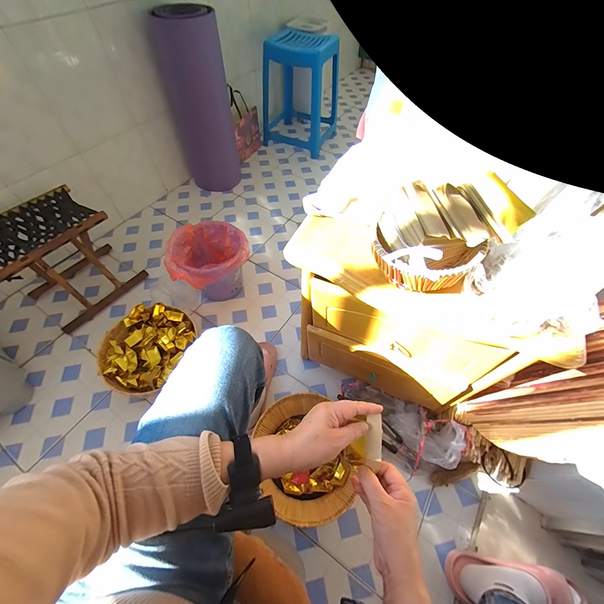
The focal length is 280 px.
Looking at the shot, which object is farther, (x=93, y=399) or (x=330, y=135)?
(x=330, y=135)

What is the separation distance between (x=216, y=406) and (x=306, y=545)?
0.54 meters

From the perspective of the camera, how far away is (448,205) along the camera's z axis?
388 millimetres

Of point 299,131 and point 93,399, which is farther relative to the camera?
point 299,131

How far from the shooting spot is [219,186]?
5.192ft

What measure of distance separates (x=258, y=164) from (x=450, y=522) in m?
1.73

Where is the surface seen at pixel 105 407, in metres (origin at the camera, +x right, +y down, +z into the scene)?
(-0.594, 0.318, 0.848)

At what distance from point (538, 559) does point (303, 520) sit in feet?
1.87

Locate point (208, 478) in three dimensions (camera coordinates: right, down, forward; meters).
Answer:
(-0.102, 0.193, 0.306)

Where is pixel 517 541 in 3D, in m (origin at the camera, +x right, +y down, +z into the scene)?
(0.517, 0.576, 0.676)

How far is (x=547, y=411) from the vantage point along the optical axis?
1.815 feet

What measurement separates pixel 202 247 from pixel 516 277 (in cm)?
92.0

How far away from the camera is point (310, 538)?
67.7 centimetres

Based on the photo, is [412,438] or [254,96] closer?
[412,438]

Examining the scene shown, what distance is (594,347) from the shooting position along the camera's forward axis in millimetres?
551

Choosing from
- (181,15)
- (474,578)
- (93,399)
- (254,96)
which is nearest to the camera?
(474,578)

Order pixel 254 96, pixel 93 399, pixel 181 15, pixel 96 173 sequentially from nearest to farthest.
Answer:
pixel 93 399 < pixel 181 15 < pixel 96 173 < pixel 254 96

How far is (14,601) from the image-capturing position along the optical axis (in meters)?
0.18

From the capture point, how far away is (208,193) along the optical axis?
1.42 m

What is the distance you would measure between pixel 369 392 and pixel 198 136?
1.40 metres

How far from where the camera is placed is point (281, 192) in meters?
1.45

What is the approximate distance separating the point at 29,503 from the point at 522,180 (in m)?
0.67

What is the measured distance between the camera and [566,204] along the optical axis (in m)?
0.40
